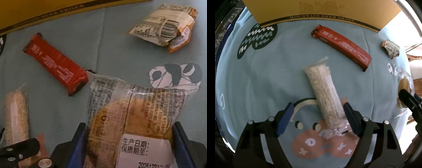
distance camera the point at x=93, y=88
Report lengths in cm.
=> 12.1 centimeters
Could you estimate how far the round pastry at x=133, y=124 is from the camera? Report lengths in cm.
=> 10.5 centimeters
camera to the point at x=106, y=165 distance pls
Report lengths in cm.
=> 10.3 centimeters
